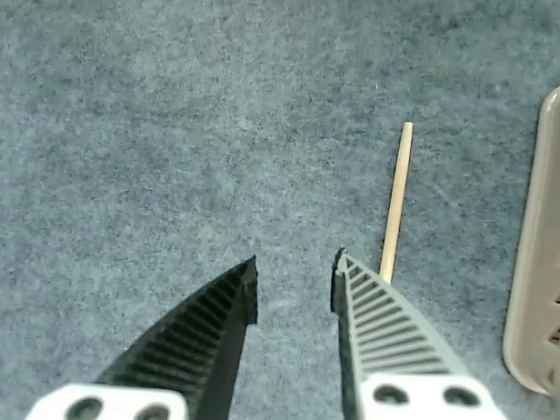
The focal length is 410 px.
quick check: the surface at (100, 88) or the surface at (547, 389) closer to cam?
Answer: surface at (547, 389)
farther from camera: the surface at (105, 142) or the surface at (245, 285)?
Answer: surface at (105, 142)
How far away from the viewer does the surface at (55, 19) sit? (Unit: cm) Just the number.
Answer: 22.6
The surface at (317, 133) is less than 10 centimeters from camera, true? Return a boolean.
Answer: False
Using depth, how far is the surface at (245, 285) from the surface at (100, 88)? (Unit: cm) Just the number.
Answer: 15.7
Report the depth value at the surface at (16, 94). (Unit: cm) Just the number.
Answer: 22.5
